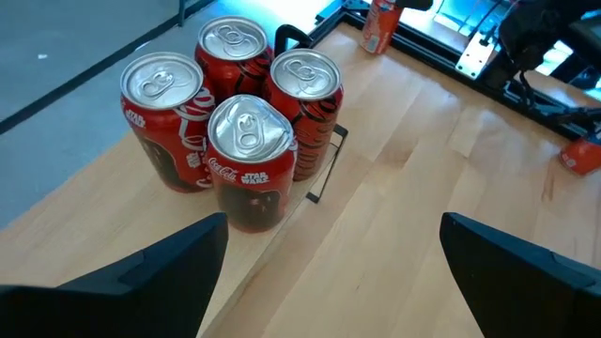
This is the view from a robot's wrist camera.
Between the spot at <461, 285> and the spot at <408, 165>, the greater distance from the camera belongs to the spot at <408, 165>.
Between the spot at <435, 241> and the spot at <88, 46>, the greater distance from the camera belongs to the spot at <88, 46>.
Between the spot at <469, 104> and the spot at <342, 192>, the greater distance from the camera belongs to the spot at <469, 104>.
Taking depth into account, the spot at <88, 46> and the spot at <461, 285> are 218.7 centimetres apart.
The spot at <355, 144> is at a depth of 54.3 centimetres.
